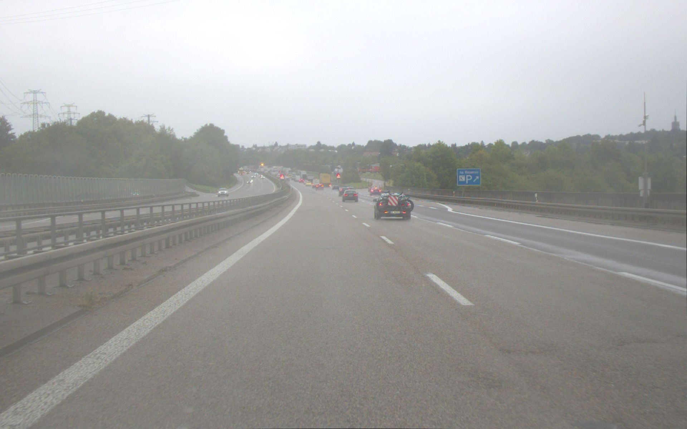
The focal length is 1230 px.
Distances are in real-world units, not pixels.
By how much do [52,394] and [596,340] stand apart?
5.92 m

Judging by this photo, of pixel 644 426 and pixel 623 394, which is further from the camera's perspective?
pixel 623 394

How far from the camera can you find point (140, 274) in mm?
20761

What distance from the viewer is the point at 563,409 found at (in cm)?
867

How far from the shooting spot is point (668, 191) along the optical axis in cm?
5664

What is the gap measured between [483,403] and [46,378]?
3605 millimetres

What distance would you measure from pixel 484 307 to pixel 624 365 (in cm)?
527

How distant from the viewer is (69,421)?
320 inches

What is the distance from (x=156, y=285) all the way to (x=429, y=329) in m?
6.82

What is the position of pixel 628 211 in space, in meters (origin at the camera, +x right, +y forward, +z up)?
(13.78, 58.83, -0.07)

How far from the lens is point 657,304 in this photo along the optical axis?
16625 millimetres

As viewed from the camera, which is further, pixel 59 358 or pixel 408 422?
pixel 59 358

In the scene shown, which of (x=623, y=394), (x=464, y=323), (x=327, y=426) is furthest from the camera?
(x=464, y=323)

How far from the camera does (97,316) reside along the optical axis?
48.2 ft

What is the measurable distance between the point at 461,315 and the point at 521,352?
3445 mm

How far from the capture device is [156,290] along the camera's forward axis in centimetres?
1844

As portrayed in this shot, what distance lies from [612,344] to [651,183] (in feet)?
152

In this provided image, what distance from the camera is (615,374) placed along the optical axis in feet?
34.1

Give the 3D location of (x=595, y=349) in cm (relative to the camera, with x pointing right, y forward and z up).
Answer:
(246, 1186, -134)

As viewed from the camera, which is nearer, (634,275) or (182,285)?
(182,285)

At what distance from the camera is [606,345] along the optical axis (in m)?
12.1

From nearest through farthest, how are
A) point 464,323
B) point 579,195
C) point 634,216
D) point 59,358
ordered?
point 59,358 → point 464,323 → point 634,216 → point 579,195

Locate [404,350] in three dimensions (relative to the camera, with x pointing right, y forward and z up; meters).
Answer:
(0.61, 11.86, -1.35)
